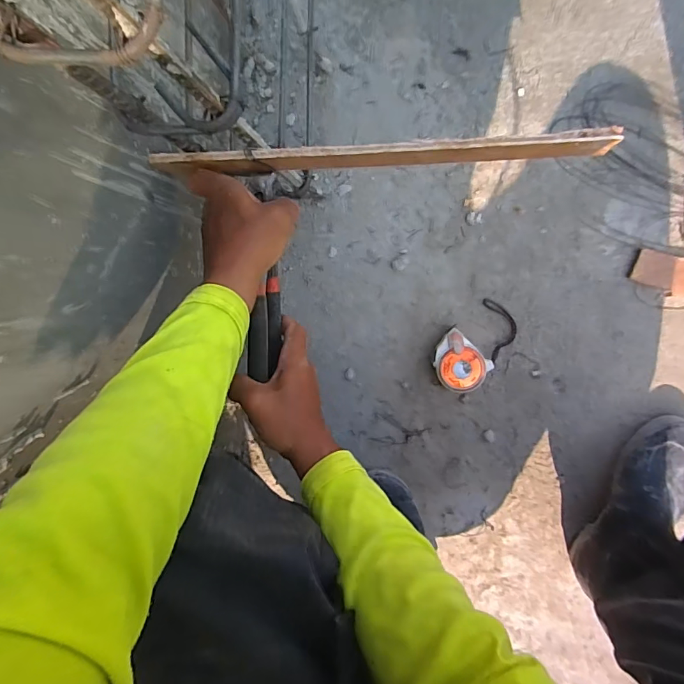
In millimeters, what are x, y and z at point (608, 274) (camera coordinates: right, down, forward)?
(338, -86, 564)

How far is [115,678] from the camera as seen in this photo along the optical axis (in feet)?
0.655

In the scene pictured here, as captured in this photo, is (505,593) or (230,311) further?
(505,593)

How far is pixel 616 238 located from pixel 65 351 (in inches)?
23.82

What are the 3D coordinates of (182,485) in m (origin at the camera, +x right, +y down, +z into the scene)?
(-0.095, 0.086, 0.264)

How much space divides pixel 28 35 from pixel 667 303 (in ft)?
2.173

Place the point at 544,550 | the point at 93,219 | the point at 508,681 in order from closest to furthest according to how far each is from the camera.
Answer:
the point at 508,681 < the point at 93,219 < the point at 544,550

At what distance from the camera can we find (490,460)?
2.015ft

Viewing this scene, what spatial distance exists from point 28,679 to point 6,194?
0.780 feet

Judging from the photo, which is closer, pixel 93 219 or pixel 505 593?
pixel 93 219

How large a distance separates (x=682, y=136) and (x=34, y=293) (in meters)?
0.682

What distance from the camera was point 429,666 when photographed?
0.281m

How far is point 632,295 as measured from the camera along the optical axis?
0.561 meters

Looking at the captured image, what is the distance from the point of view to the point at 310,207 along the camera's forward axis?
1.985ft

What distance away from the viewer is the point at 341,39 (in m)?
0.572

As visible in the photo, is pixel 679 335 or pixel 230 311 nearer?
pixel 230 311

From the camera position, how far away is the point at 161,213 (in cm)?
41.3

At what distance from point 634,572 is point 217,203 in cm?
55.1

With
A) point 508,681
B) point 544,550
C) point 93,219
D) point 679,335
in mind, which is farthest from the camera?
point 544,550

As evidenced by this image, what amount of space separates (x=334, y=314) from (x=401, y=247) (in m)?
0.129

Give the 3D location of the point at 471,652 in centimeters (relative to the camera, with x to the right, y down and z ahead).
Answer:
(8.0, 19.3, 27.7)

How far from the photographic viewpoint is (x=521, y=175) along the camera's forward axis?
0.565m

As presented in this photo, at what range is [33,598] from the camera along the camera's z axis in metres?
0.187
